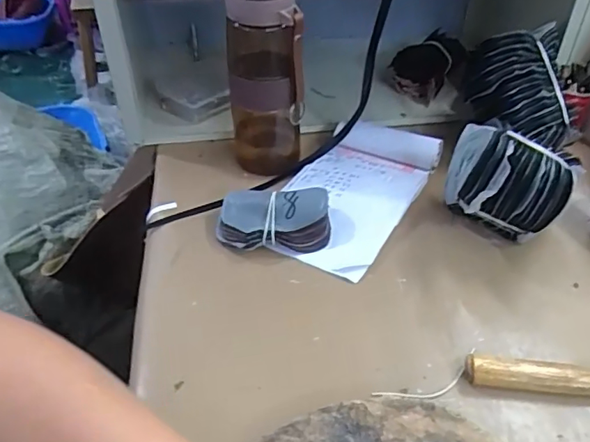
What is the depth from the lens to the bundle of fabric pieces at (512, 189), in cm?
53.2
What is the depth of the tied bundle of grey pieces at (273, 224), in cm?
54.5
